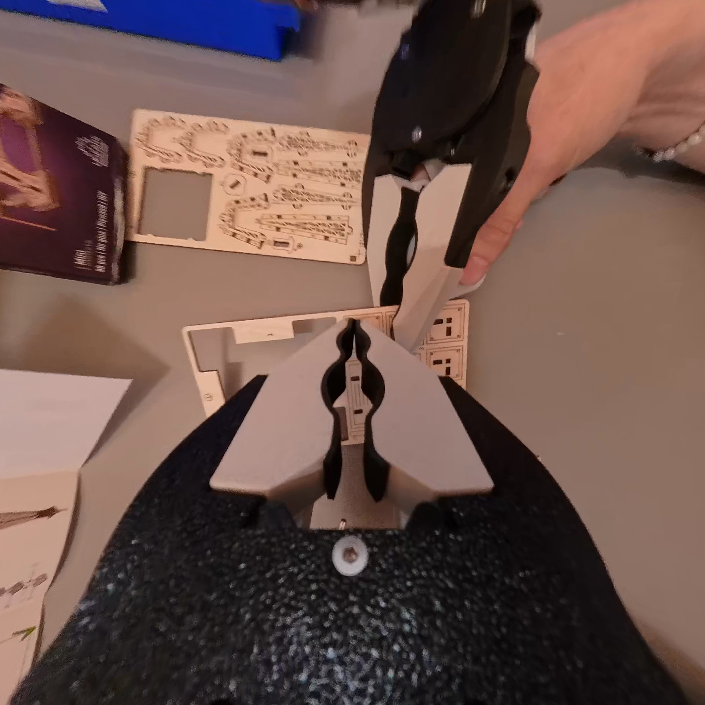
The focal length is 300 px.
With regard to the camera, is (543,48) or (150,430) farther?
(150,430)

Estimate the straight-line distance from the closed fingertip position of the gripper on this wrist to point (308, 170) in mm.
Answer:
127

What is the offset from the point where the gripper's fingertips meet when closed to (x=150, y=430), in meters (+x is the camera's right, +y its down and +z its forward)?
(-0.136, 0.067, 0.047)

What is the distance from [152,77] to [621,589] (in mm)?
478

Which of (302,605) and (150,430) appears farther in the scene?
(150,430)

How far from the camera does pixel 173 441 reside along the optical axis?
7.86 inches

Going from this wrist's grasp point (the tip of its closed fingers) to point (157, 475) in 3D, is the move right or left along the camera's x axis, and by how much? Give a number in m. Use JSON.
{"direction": "left", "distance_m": 0.044}

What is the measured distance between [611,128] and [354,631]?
0.713 feet

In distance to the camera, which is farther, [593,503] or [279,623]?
[593,503]

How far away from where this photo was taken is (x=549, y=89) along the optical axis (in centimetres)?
12.9

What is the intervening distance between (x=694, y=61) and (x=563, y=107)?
2.73 inches

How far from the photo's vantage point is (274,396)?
89 mm

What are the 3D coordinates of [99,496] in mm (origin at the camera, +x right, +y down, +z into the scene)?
(-168, 96, 197)

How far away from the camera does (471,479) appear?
0.218 ft

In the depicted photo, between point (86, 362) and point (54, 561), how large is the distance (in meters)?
0.128

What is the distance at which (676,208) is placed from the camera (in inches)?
8.33

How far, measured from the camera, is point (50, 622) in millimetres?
193

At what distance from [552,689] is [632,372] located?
242 mm

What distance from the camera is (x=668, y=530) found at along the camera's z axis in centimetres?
20.3

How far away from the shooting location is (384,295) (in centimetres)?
17.4

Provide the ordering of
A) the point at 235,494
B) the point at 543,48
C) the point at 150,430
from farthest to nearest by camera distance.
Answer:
the point at 150,430, the point at 543,48, the point at 235,494

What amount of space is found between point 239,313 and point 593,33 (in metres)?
0.226

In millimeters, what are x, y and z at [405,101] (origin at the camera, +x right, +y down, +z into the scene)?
(26, -121, 142)

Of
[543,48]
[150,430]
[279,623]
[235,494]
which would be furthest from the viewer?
[150,430]

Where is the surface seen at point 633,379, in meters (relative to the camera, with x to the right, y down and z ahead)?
(0.196, 0.019, 0.207)

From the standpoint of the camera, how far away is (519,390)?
0.674 feet

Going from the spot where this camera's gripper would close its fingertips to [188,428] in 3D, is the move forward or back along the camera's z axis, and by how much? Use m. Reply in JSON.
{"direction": "forward", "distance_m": 0.047}
